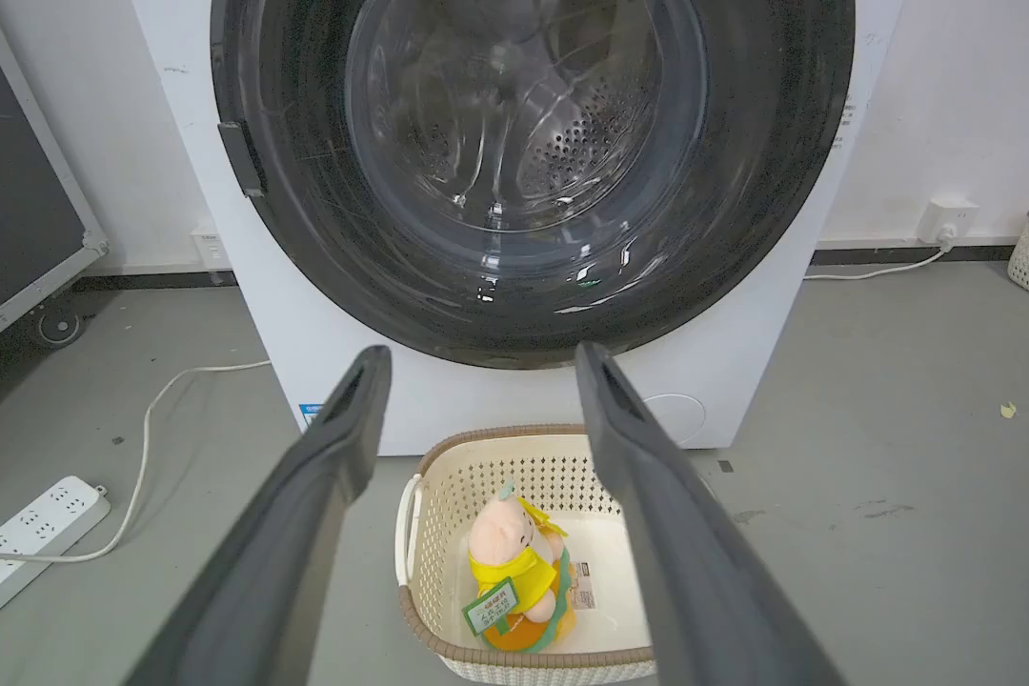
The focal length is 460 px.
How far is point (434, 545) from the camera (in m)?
0.505
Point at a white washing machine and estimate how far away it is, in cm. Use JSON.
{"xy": [518, 177], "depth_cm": 47.4}
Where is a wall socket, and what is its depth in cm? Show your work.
Pixel: (950, 212)
Edges: (924, 212), (968, 231)
Size in pixels = √((968 - 924)² + (231 - 212)²) = 48 px
Physical size ≈ 10.7 cm
Depth = focal length · physical size / size in pixels = 460 · 10.7 / 48 = 102.5 cm
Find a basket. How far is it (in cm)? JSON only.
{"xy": [539, 455], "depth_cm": 56.5}
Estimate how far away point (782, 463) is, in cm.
67.2
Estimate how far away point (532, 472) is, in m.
0.580
